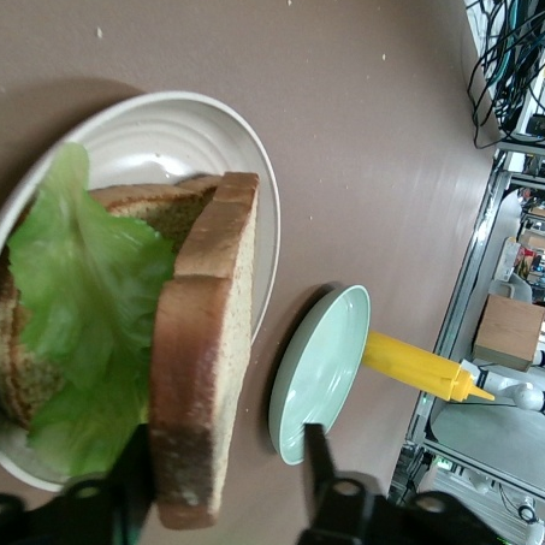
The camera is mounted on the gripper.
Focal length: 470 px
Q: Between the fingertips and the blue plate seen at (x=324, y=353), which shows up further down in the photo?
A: The fingertips are further down in the photo.
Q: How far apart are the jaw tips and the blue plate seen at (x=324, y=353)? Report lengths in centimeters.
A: About 37.5 centimeters.
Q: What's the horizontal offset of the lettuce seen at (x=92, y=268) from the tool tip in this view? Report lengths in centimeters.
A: Roughly 5.4 centimeters to the left for the lettuce seen at (x=92, y=268).
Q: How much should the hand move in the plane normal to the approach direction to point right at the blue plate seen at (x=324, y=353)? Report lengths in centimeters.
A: The alignment correction needed for the blue plate seen at (x=324, y=353) in the end effector's frame is 8.2 centimeters to the right and 6.2 centimeters down.
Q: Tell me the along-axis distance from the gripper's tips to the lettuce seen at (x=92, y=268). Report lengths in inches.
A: 0.8 inches or so.
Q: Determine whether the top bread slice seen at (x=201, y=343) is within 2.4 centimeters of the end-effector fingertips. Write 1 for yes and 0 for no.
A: 0
